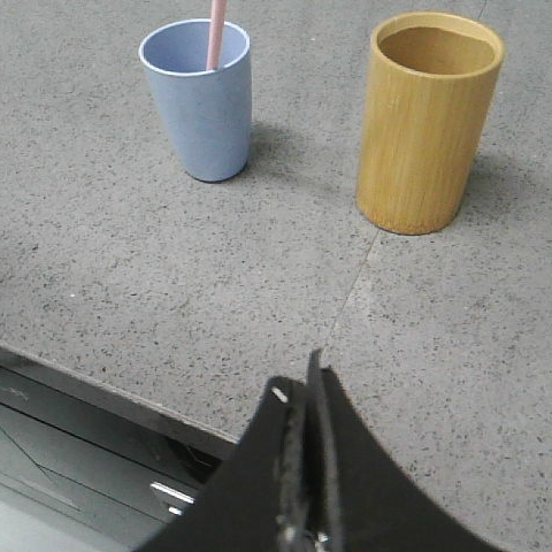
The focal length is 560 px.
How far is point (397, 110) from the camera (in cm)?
34.8
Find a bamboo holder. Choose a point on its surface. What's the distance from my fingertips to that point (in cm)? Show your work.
Where the fingertips would meet: pixel (307, 418), depth ≈ 11.7 cm
Bamboo holder: pixel (436, 62), depth ≈ 39.3 cm
Forward = object depth - fingertip depth = 39.3 - 11.7 = 27.6 cm
Right of the fingertips ≈ 9.6 cm
Down from the fingertips ≈ -17.0 cm
Straight-line distance = sqrt(forward^2 + right^2 + down^2) = sqrt(27.6^2 + 9.6^2 + (-17.0)^2) = 33.8 cm
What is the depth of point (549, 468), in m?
0.309
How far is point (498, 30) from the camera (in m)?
0.623
